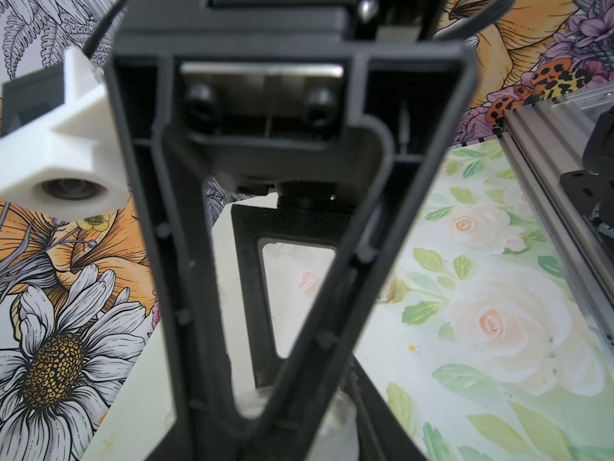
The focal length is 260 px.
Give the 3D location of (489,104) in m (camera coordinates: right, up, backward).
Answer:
(0.373, 0.244, -0.555)

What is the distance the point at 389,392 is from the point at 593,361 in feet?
0.641

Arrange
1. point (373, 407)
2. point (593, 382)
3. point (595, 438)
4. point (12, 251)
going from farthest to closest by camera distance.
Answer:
1. point (12, 251)
2. point (593, 382)
3. point (595, 438)
4. point (373, 407)

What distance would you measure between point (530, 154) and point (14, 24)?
0.923 meters

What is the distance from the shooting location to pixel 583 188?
1.240ft

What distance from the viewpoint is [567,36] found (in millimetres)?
463

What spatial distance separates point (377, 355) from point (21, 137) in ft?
1.243

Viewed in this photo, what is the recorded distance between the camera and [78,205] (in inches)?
3.95

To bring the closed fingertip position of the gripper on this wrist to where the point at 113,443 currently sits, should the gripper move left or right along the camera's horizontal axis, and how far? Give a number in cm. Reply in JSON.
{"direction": "left", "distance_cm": 32.4}

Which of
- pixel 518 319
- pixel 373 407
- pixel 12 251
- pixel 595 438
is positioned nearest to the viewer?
pixel 373 407

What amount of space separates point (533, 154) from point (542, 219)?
14.3 centimetres

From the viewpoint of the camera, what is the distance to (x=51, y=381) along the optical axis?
40.7 cm

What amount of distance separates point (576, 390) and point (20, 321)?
715 millimetres

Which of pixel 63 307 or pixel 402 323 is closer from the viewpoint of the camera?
pixel 402 323

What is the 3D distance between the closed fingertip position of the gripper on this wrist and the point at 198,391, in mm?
54

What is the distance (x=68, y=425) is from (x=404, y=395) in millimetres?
548

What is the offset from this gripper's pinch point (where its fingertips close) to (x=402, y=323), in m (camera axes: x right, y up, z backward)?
(0.135, -0.071, -0.271)

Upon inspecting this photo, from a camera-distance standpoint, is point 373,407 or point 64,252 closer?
point 373,407

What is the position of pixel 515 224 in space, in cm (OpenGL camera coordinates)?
(29.8, 0.9, -39.5)

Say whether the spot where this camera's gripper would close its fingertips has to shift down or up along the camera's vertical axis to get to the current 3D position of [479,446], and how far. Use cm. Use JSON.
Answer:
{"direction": "down", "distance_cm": 14.5}

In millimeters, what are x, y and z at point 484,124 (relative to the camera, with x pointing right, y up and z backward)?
(382, 216, -585)

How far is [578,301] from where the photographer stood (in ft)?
1.018

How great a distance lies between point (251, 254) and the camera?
111 millimetres

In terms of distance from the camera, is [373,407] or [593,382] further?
[593,382]

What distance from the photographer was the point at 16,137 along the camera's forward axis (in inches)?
3.05

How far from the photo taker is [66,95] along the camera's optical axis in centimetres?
7.9

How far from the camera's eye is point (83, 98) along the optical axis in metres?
0.080
